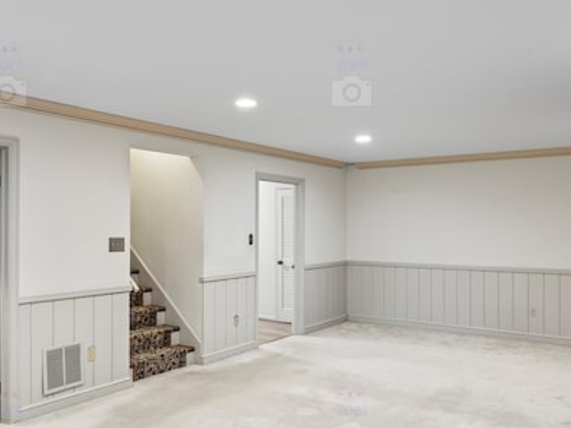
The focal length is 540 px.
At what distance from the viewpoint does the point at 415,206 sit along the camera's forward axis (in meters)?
7.18

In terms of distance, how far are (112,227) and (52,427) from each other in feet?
5.21

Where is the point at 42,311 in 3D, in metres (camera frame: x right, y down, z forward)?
(-1.79, 0.72, 3.98)

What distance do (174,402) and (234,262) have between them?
1.92 meters

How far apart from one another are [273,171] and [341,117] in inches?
79.4

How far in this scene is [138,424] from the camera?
3712 millimetres

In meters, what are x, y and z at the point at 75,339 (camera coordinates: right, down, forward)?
(-1.64, 0.98, 4.20)

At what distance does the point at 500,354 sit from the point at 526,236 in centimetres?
154

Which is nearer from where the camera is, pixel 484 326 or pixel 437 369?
pixel 437 369

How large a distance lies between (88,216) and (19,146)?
746mm

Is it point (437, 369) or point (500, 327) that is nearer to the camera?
point (437, 369)

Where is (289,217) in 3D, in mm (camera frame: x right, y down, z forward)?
(63, 53, 7540)

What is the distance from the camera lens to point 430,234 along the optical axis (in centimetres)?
706

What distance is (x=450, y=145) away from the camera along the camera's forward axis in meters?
5.89

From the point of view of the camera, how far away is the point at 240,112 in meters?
4.29

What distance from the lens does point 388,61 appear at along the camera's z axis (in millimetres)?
3005

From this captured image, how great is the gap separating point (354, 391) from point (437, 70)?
2.69 meters

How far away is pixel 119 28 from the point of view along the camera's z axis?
2.53 meters

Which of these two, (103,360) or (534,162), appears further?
(534,162)

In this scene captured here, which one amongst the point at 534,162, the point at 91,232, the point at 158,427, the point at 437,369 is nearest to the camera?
the point at 158,427

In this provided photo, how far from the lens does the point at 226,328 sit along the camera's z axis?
5.65 m

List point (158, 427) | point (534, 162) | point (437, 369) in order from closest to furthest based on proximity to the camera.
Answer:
point (158, 427)
point (437, 369)
point (534, 162)

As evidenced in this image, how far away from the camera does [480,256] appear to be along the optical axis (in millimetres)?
6698
